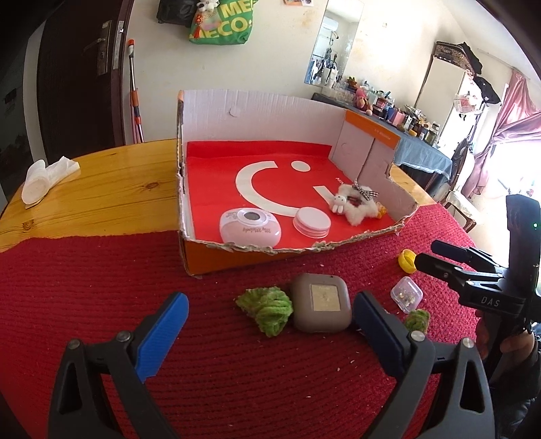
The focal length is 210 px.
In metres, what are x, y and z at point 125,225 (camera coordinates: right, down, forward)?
(-0.154, -0.009, 0.180)

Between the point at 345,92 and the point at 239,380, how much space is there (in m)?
1.504

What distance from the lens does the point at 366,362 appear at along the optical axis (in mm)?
130

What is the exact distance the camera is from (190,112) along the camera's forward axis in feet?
0.751

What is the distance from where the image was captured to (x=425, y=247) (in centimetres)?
25.1

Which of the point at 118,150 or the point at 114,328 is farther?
the point at 118,150

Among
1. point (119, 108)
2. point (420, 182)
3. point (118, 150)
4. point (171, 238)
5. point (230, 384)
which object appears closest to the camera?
point (230, 384)

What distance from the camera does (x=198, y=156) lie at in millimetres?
278

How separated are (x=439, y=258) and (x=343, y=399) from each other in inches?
5.78

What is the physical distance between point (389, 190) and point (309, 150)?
0.156m

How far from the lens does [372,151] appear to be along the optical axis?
27.8 centimetres

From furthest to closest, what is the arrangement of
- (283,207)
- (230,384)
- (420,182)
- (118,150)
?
(420,182) → (118,150) → (283,207) → (230,384)

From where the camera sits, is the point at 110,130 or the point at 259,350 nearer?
the point at 259,350

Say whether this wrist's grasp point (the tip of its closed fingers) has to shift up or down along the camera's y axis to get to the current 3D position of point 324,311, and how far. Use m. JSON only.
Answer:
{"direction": "down", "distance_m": 0.021}

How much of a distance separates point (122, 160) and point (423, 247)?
19.66 inches

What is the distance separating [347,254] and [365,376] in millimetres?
126

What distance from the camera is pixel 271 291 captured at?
14.1 cm

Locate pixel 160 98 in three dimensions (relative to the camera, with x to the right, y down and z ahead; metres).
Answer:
(-0.647, -0.802, 0.894)

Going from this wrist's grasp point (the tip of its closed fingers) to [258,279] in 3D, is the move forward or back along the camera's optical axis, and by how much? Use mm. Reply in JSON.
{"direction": "forward", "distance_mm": 38}

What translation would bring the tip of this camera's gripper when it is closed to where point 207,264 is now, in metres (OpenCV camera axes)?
(-0.047, -0.013, 0.016)

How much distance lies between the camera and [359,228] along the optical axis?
0.761 ft

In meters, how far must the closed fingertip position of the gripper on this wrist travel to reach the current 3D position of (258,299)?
0.014

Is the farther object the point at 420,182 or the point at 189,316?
the point at 420,182

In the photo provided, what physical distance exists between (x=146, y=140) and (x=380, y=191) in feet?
4.386

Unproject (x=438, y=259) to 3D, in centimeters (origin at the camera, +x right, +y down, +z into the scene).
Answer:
(15.4, 2.3, 14.4)

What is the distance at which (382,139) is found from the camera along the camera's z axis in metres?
0.251

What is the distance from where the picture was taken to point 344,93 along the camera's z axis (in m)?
1.075
